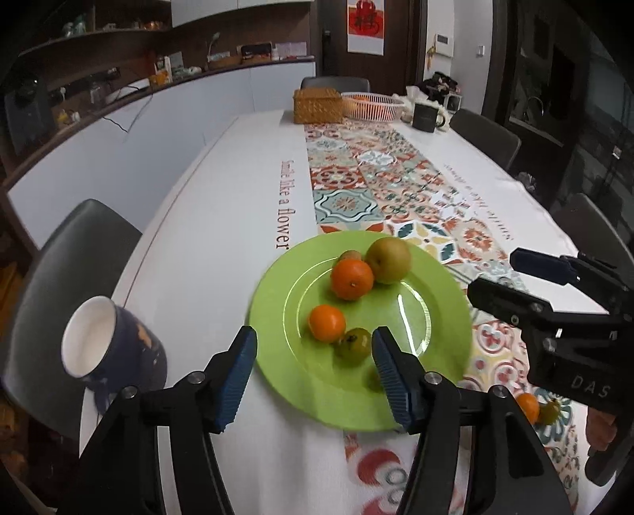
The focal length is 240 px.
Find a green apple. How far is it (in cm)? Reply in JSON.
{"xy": [388, 256], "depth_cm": 22.6}
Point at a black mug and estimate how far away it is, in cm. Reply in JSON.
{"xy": [426, 115], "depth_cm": 63.2}
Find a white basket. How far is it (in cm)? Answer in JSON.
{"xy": [361, 106], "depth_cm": 67.1}
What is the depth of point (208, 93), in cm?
130.1
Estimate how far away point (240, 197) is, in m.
0.39
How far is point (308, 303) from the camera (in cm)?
24.0
